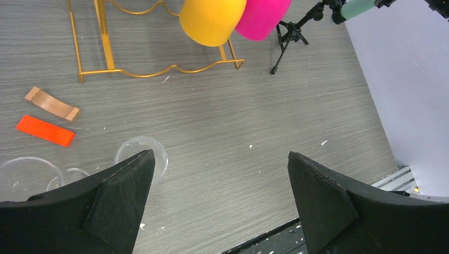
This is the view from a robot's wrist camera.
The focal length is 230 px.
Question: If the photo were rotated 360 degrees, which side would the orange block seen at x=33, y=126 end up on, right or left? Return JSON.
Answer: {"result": "left"}

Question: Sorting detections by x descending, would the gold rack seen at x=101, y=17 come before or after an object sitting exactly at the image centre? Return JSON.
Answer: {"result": "after"}

